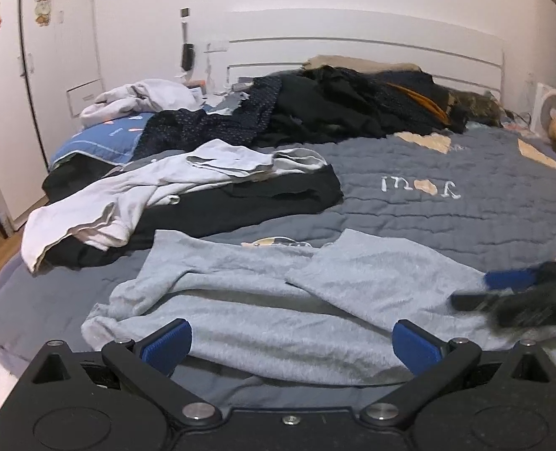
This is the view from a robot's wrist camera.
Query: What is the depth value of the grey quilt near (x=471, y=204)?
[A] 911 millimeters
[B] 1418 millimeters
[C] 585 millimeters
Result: [C] 585 millimeters
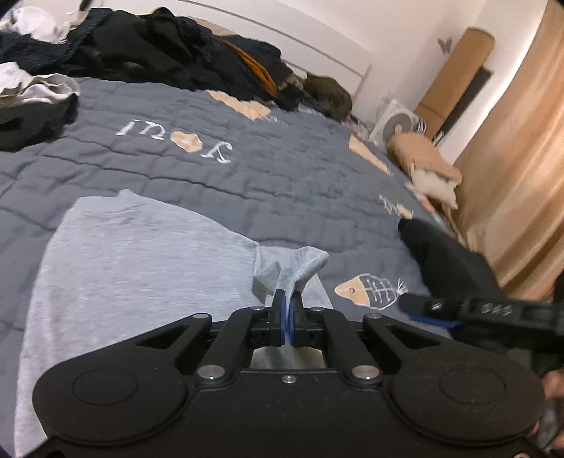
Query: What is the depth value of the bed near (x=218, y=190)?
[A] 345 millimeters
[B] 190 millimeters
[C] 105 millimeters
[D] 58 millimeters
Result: [A] 345 millimeters
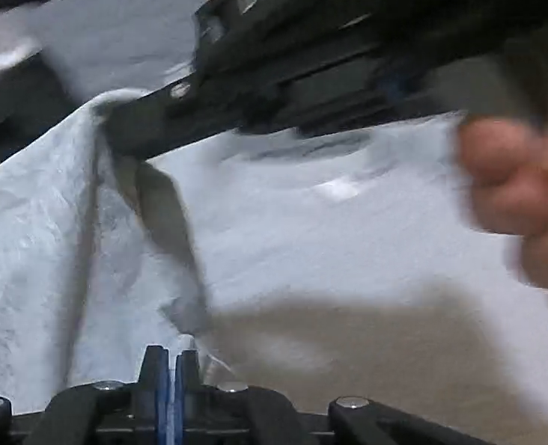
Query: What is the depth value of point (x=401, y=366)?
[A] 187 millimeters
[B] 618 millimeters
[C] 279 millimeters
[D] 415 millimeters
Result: [C] 279 millimeters
